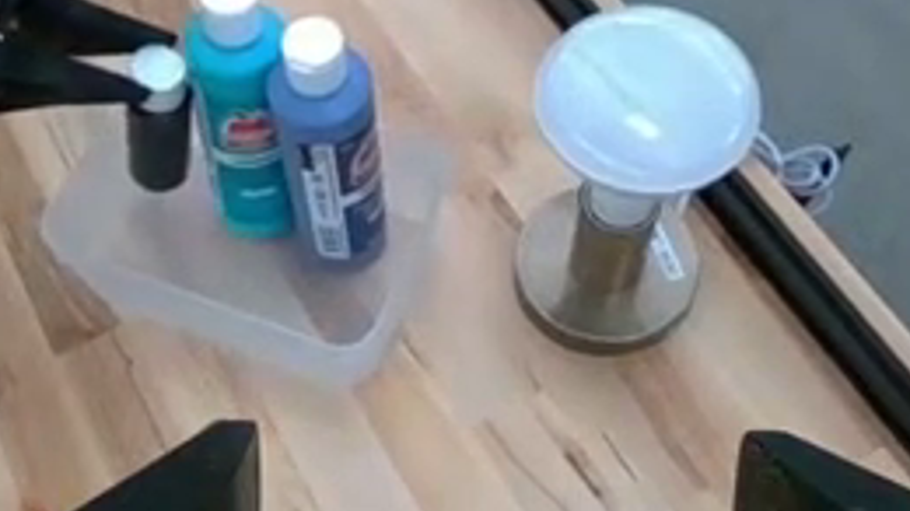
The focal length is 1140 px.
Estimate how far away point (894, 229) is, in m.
1.629
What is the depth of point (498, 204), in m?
0.655
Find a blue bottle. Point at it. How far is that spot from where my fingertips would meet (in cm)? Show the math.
Where the fingertips would meet: pixel (509, 471), depth ≈ 10.9 cm
Blue bottle: pixel (320, 82), depth ≈ 50.2 cm
Ahead = object depth − fingertip depth = 50.2 − 10.9 = 39.3 cm
Right of the fingertips ≈ -4.5 cm
Down from the fingertips ≈ -10.5 cm
Straight-line distance = √(ahead² + right² + down²) = √(39.3² + (-4.5)² + (-10.5)²) = 40.9 cm
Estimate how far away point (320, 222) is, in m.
0.581
